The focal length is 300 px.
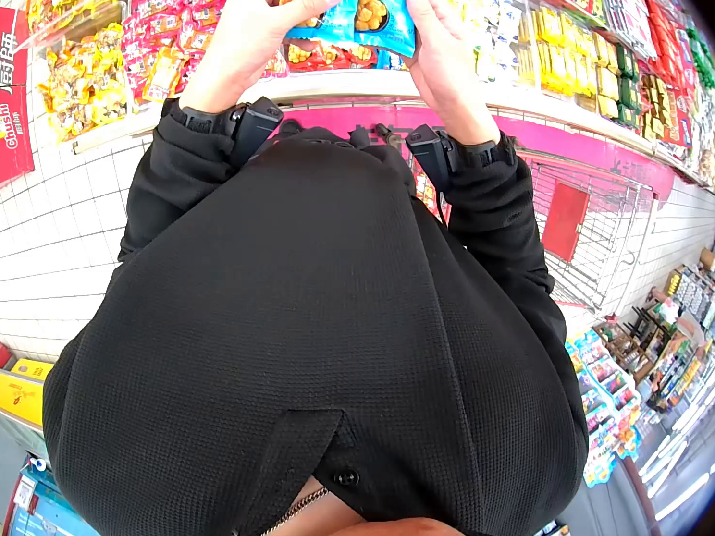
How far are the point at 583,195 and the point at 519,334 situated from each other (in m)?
1.000

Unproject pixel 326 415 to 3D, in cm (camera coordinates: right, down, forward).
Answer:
(-1.3, 6.9, 12.6)

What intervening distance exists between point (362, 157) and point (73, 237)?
1.913 metres

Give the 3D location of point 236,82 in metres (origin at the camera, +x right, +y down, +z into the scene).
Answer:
(-0.090, -0.147, 0.185)

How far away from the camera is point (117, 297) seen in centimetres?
13.5

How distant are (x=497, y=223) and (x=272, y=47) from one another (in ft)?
0.824

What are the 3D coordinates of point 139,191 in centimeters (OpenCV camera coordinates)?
(-19.8, -7.1, 21.1)

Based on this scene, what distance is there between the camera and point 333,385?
0.139 meters

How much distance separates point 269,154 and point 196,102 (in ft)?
0.374

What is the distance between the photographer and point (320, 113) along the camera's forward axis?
1.173 metres

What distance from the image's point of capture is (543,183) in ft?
3.125

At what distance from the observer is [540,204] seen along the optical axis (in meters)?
0.989

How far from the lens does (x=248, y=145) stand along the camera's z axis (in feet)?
0.773

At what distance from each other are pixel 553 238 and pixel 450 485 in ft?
3.666

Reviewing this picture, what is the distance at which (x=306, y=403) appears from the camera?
5.24 inches

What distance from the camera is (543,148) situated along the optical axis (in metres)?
1.464

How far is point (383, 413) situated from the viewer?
0.129m

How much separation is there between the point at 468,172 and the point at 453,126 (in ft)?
0.157
